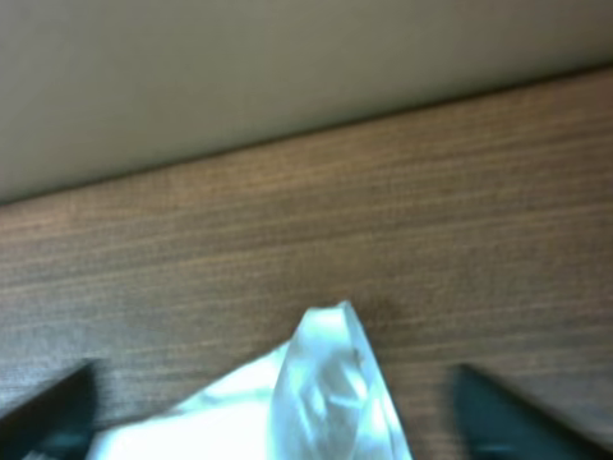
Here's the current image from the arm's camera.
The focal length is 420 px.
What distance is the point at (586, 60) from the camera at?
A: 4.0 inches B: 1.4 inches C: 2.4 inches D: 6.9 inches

D

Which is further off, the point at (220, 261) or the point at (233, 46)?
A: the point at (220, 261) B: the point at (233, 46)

A

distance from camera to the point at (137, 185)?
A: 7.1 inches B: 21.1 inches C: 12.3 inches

A

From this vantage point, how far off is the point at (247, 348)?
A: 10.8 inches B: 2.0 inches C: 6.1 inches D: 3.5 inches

C

